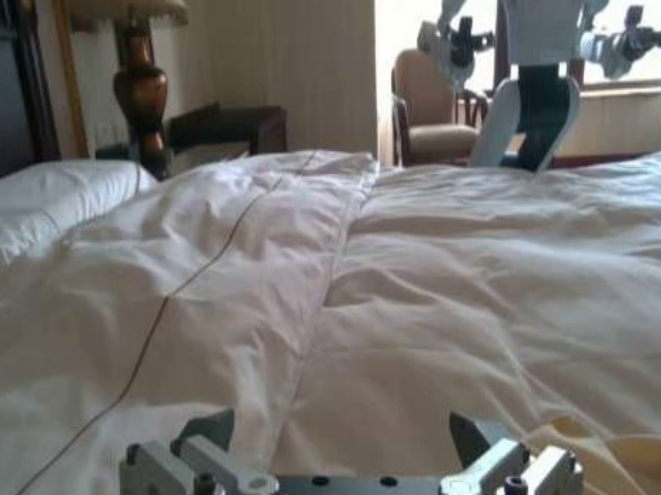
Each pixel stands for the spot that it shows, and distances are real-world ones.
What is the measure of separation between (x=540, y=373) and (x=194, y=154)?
1.812m

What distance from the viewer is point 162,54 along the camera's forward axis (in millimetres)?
2537

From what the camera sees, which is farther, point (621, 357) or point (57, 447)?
point (621, 357)

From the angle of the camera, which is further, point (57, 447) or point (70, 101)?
point (70, 101)

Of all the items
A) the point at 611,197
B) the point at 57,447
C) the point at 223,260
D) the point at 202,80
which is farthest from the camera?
the point at 202,80

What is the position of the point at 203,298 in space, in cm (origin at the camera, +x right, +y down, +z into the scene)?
(-15.5, 4.7, 56.0)

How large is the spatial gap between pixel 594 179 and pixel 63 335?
48.36 inches

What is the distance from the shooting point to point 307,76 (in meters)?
3.196

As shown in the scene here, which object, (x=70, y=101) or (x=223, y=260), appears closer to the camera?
(x=223, y=260)

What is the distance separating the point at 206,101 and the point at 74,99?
1.412 meters

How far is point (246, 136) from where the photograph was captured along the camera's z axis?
2507 mm

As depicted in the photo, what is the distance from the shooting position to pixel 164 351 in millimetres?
491

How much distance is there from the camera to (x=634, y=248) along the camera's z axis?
795 millimetres

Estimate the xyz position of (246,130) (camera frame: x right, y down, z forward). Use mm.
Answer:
(-459, -475, 2527)

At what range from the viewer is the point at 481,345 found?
21.73 inches

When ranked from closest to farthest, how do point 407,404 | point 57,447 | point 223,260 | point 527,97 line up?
point 57,447 → point 407,404 → point 223,260 → point 527,97

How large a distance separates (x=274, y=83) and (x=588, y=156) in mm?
2644

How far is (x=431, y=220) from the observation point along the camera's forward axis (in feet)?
3.171

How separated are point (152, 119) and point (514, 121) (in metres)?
1.375

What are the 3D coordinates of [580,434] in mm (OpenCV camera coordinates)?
(234, 132, 434)

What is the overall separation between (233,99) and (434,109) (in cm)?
147.2

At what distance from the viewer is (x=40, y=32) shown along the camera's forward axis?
63.03 inches

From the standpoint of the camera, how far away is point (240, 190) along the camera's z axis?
1.001 m
